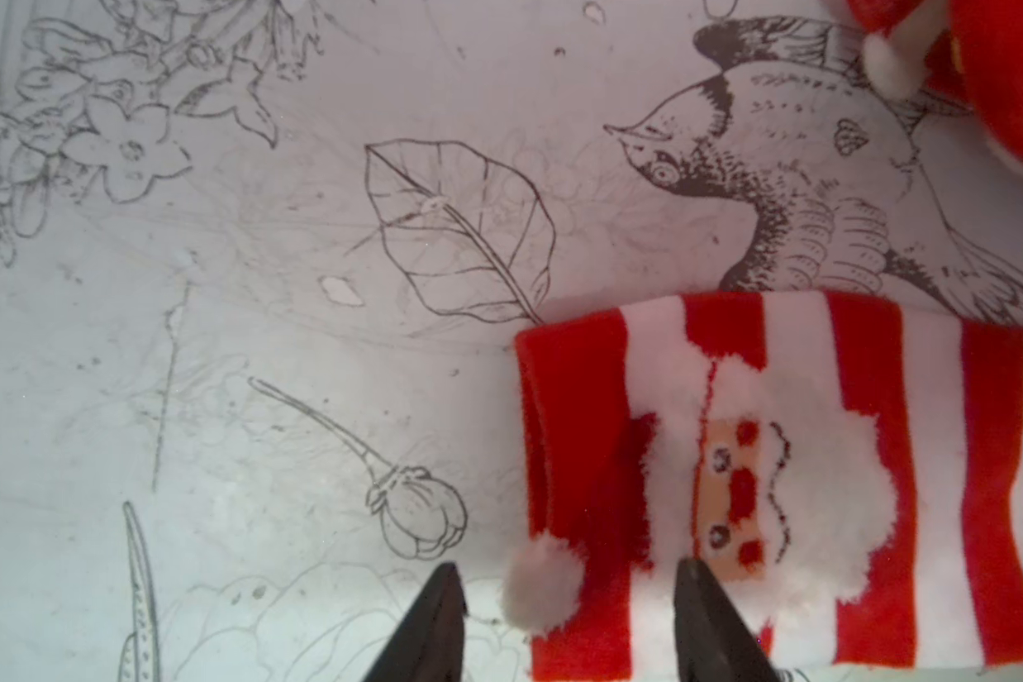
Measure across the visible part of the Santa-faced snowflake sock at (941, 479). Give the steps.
Physical size ≈ 7.6 cm
Edges: (936, 314), (948, 665)
Apparent size = sqrt((948 - 936)^2 + (665 - 314)^2) = 351 px
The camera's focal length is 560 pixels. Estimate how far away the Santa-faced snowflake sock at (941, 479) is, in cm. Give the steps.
Distance = focal length * physical size / apparent size = 560 * 7.6 / 351 = 12.1 cm
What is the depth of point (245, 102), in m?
0.112
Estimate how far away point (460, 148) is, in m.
0.117
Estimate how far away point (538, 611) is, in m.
0.113
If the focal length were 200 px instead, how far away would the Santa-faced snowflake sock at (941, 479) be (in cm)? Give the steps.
Distance = focal length * physical size / apparent size = 200 * 7.6 / 351 = 4.3 cm
